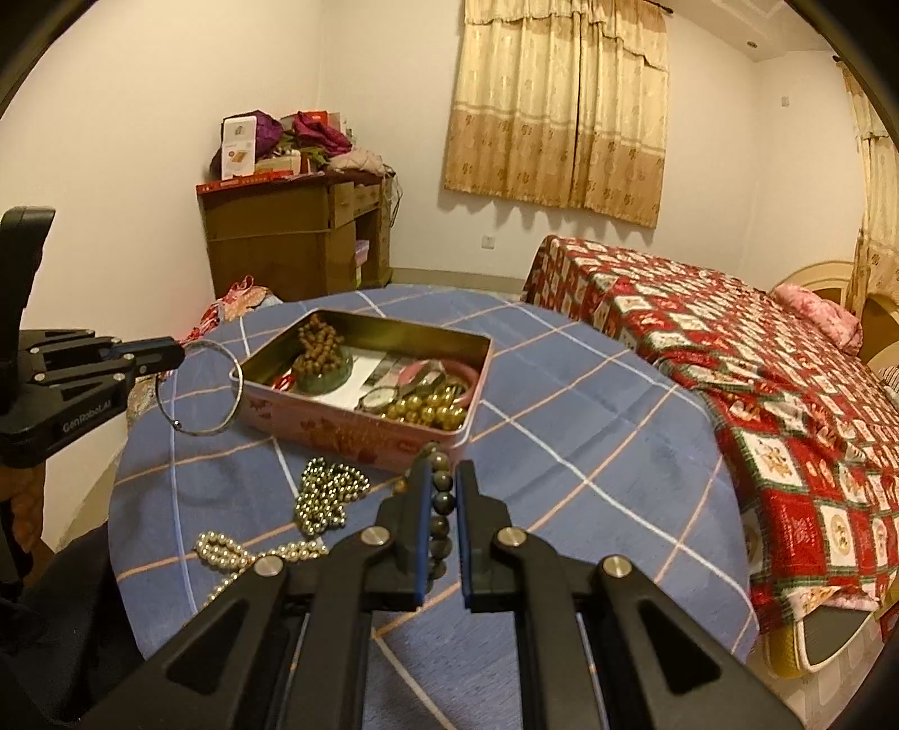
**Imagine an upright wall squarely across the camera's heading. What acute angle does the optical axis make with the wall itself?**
59 deg

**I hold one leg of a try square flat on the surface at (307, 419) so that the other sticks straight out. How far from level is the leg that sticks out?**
3 deg

